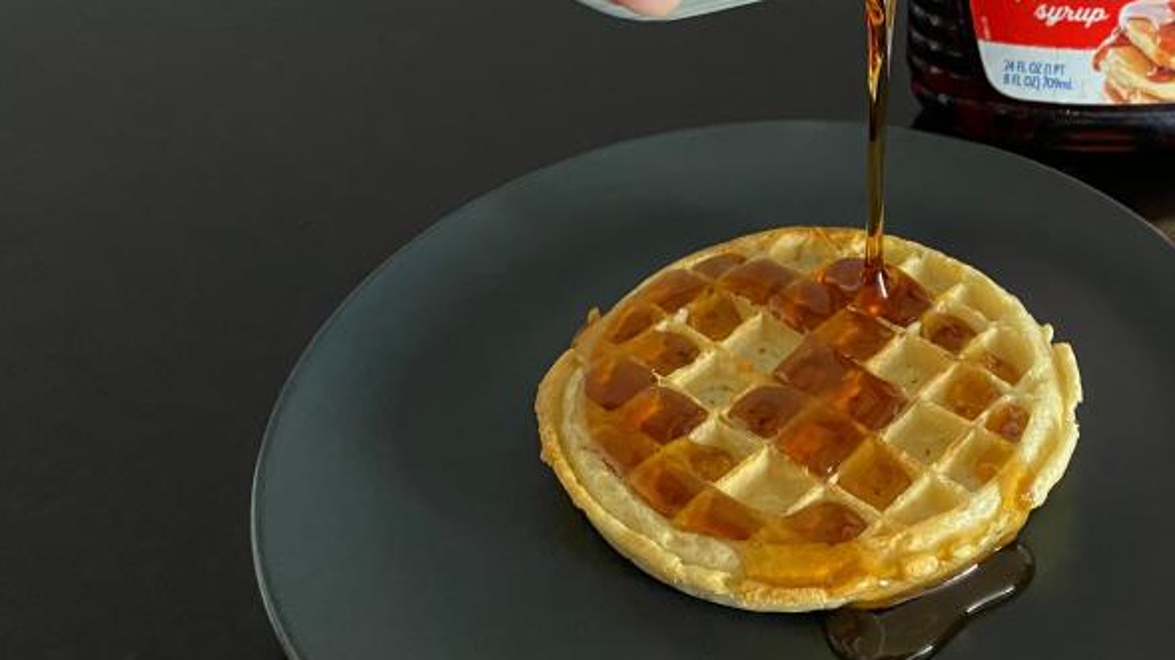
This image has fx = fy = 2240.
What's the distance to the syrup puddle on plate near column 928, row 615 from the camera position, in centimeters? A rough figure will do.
The depth is 38 cm.
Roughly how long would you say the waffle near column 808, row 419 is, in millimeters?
101 mm.
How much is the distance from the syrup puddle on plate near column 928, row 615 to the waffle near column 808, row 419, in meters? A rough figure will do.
approx 0.06 m
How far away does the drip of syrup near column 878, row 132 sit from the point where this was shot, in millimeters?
Maybe 453 mm.
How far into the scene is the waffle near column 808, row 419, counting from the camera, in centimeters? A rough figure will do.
It's roughly 43 cm from the lens.
